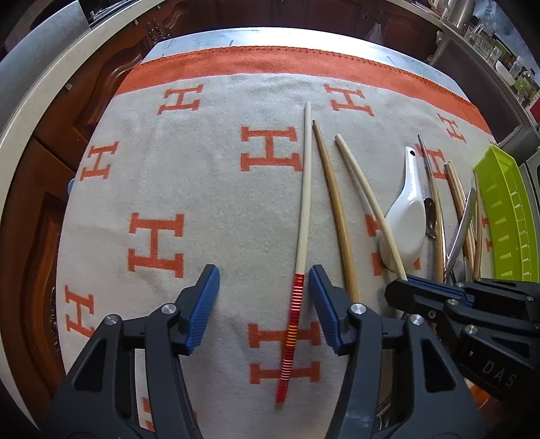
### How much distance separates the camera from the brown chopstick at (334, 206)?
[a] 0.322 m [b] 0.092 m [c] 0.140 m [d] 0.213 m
c

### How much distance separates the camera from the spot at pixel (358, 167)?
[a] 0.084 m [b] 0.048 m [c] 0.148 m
c

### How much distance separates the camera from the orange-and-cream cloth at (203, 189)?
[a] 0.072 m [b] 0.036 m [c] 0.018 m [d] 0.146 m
d

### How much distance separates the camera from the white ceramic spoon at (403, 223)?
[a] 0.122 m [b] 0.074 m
a

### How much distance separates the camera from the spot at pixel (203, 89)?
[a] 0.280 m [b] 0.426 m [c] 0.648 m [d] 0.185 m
d

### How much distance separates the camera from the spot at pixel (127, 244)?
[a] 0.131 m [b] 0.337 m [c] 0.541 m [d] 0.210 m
a

